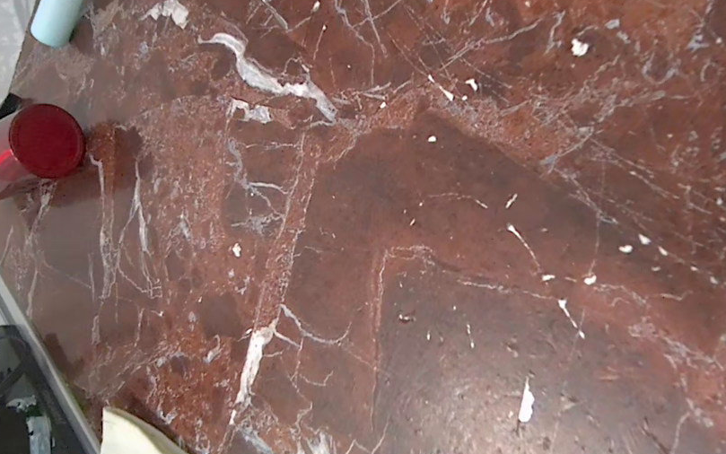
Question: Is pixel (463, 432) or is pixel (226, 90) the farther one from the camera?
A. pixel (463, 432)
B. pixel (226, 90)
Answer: B

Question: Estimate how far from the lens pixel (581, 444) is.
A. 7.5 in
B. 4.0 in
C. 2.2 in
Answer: A

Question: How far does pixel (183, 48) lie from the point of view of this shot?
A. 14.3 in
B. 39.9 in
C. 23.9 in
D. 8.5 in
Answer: A

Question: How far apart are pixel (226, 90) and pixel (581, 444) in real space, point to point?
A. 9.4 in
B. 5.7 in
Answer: A

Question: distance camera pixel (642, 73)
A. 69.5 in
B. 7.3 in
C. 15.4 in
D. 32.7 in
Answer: B

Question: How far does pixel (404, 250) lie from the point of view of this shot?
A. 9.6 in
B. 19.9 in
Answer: A

